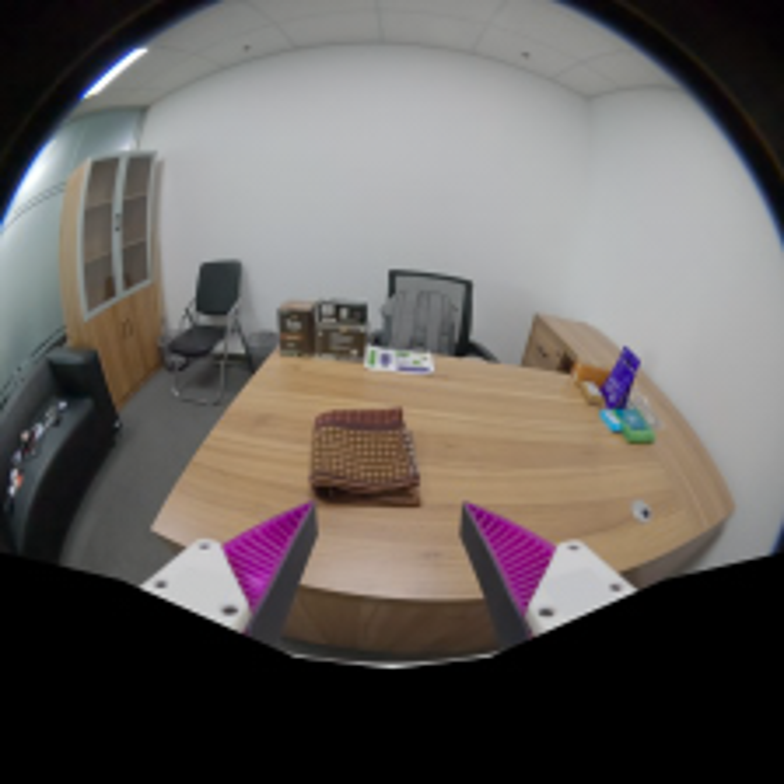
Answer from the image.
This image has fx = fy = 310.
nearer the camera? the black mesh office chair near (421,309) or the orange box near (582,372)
orange box
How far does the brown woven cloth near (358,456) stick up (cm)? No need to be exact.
5
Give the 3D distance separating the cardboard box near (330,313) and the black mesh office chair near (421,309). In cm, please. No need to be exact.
60
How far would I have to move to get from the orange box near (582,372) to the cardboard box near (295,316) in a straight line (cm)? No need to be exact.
91
